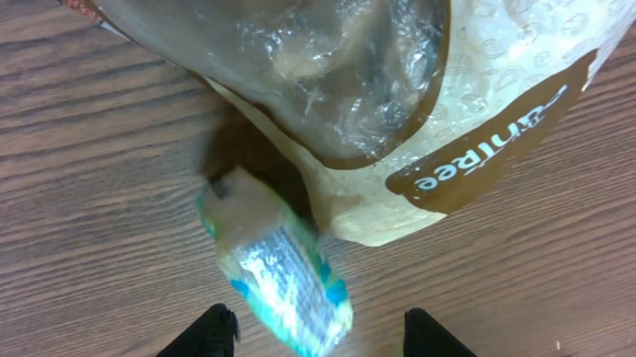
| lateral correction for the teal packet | left |
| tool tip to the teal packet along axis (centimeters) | 3 |
